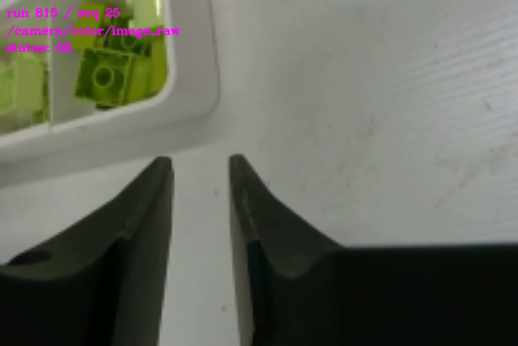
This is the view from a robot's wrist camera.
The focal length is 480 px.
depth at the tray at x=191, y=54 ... 25.0 cm
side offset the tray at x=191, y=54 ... left by 0.8 cm
